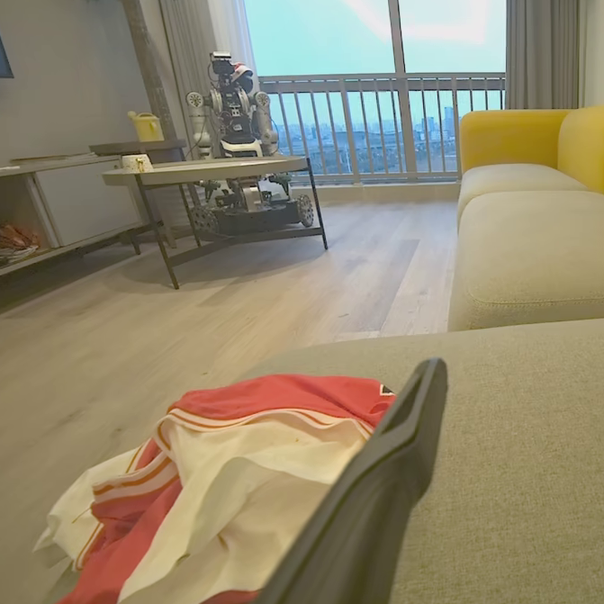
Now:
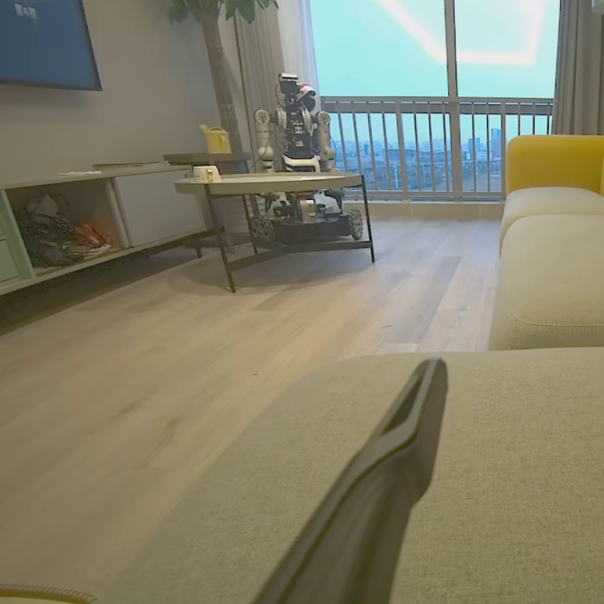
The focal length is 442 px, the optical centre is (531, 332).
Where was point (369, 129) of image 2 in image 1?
[313, 110]
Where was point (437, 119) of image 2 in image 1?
[384, 97]
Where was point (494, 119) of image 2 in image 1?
[445, 95]
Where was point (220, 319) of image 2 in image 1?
[163, 317]
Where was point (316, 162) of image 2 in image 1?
[257, 146]
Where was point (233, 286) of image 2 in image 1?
[176, 283]
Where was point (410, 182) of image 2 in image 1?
[362, 165]
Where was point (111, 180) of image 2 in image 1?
[31, 175]
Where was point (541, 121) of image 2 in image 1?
[494, 96]
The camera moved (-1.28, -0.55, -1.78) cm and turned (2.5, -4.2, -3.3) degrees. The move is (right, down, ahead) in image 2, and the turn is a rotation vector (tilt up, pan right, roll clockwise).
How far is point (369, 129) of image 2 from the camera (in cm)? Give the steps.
Match in image 1: (313, 110)
Lens distortion: small
With the camera's turn undone = (313, 110) rotated by (-2.5, 4.2, 3.3) degrees = (368, 129)
Parallax in x = 368 - 369 = -1 px, too small to triangulate
Estimated depth: about 391.3 cm
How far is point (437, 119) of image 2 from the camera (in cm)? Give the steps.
Match in image 1: (384, 97)
Lens distortion: small
With the camera's turn undone = (384, 97) rotated by (-2.5, 4.2, 3.3) degrees = (434, 119)
Parallax in x = 434 - 437 = -3 px, too small to triangulate
Estimated depth: about 388.3 cm
